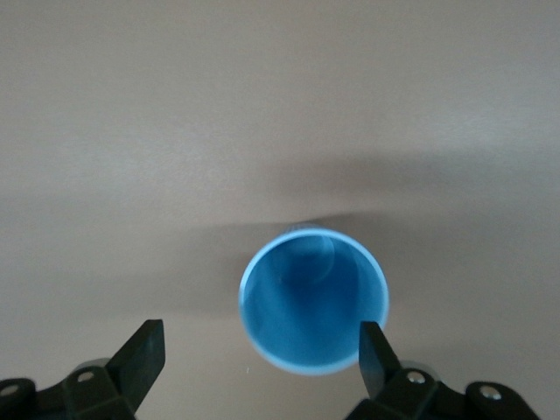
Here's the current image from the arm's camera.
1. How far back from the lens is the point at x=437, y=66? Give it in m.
0.263 metres
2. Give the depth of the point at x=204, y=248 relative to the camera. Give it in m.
0.282 metres
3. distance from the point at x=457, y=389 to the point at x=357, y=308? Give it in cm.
16.0 centimetres
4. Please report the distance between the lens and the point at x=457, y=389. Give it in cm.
29.7 centimetres
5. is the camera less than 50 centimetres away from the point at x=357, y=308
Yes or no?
yes
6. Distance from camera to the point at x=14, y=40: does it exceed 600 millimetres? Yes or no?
no
